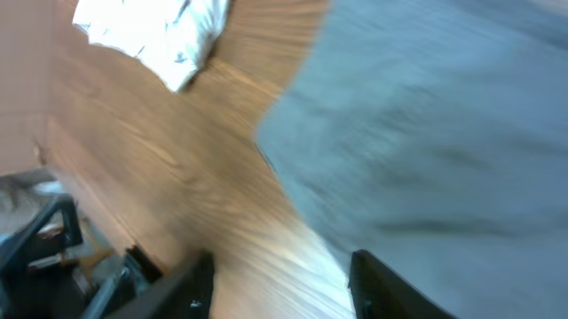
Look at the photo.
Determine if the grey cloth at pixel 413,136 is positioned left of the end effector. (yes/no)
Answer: No
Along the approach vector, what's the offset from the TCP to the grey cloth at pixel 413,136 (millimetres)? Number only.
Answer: 165
